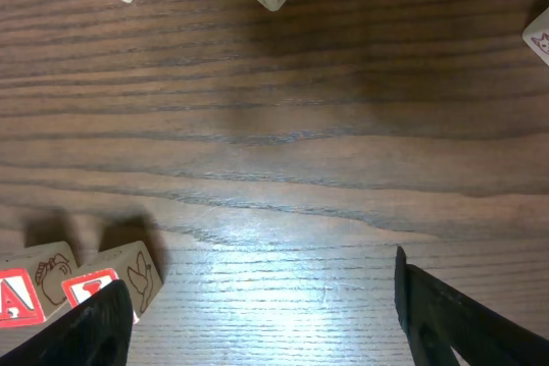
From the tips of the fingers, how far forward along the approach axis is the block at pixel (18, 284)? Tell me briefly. Looks like 4.9 cm.
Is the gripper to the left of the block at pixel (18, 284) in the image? No
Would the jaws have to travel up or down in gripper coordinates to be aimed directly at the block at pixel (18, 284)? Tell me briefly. The gripper should go down.
